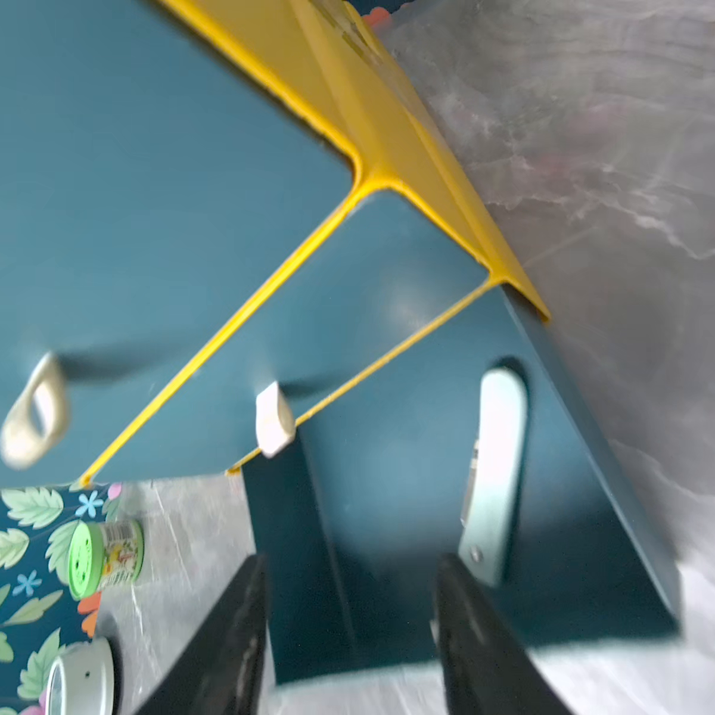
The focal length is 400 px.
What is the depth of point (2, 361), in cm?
9.8
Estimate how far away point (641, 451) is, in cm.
17.3
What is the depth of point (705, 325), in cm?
16.6
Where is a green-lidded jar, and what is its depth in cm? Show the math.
Location: (105, 552)
Endpoints: (68, 561), (143, 557)
Span in the image = sqrt((143 - 68)**2 + (561 - 557)**2) = 75 px
Real span ~ 8.0 cm
Distance = focal length * real span / span in the image = 400 * 8.0 / 75 = 42.7 cm
